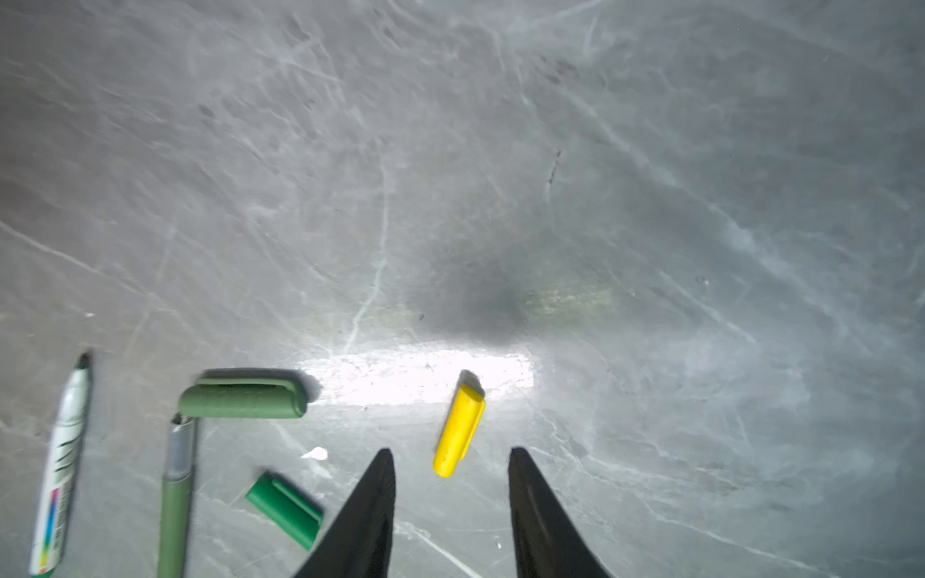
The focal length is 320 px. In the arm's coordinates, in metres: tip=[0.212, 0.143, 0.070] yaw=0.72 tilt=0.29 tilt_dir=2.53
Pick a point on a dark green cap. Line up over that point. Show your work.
Dark green cap: at (244, 397)
Going straight down, the gripper lands at: (463, 372)
Error right in the picture ~ -0.103 m
Error up in the picture ~ -0.010 m
Picture right, in the arm's axes = (cos(yaw), sin(yaw)) = (cos(0.72), sin(0.72)) = (0.752, 0.659)
Picture up, in the arm's axes = (-sin(yaw), cos(yaw)) = (-0.659, 0.752)
Move = error right * picture right + error up * picture up = -0.103 * (0.752, 0.659) + (-0.010) * (-0.659, 0.752) = (-0.071, -0.075) m
Target = tip + move = (0.212, 0.143) + (-0.071, -0.075) = (0.141, 0.068) m
Length of the move = sqrt((-0.071)**2 + (-0.075)**2) = 0.103 m
Lined up before moving (within 0.02 m)? 0.103 >= 0.02, so no
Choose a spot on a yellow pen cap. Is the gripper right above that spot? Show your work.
Yellow pen cap: at (460, 429)
Going straight down, the gripper lands at: (463, 372)
Error right in the picture ~ -0.001 m
Error up in the picture ~ -0.023 m
Picture right, in the arm's axes = (cos(yaw), sin(yaw)) = (cos(0.72), sin(0.72)) = (0.752, 0.659)
Picture up, in the arm's axes = (-sin(yaw), cos(yaw)) = (-0.659, 0.752)
Move = error right * picture right + error up * picture up = -0.001 * (0.752, 0.659) + (-0.023) * (-0.659, 0.752) = (0.014, -0.018) m
Target = tip + move = (0.212, 0.143) + (0.014, -0.018) = (0.226, 0.125) m
Length of the move = sqrt(0.014**2 + (-0.018)**2) = 0.023 m
Lined up (within 0.02 m)? 0.023 >= 0.02, so no
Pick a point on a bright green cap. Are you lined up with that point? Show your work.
Bright green cap: at (284, 511)
Going straight down, the gripper lands at: (463, 372)
Error right in the picture ~ -0.090 m
Error up in the picture ~ -0.069 m
Picture right, in the arm's axes = (cos(yaw), sin(yaw)) = (cos(0.72), sin(0.72)) = (0.752, 0.659)
Picture up, in the arm's axes = (-sin(yaw), cos(yaw)) = (-0.659, 0.752)
Move = error right * picture right + error up * picture up = -0.090 * (0.752, 0.659) + (-0.069) * (-0.659, 0.752) = (-0.022, -0.111) m
Target = tip + move = (0.212, 0.143) + (-0.022, -0.111) = (0.190, 0.032) m
Length of the move = sqrt((-0.022)**2 + (-0.111)**2) = 0.113 m
Lined up (within 0.02 m)? 0.113 >= 0.02, so no
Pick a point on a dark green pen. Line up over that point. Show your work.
Dark green pen: at (174, 501)
Going straight down, the gripper lands at: (463, 372)
Error right in the picture ~ -0.147 m
Error up in the picture ~ -0.066 m
Picture right, in the arm's axes = (cos(yaw), sin(yaw)) = (cos(0.72), sin(0.72)) = (0.752, 0.659)
Picture up, in the arm's axes = (-sin(yaw), cos(yaw)) = (-0.659, 0.752)
Move = error right * picture right + error up * picture up = -0.147 * (0.752, 0.659) + (-0.066) * (-0.659, 0.752) = (-0.067, -0.147) m
Target = tip + move = (0.212, 0.143) + (-0.067, -0.147) = (0.145, -0.004) m
Length of the move = sqrt((-0.067)**2 + (-0.147)**2) = 0.162 m
Lined up before moving (within 0.02 m)? 0.162 >= 0.02, so no
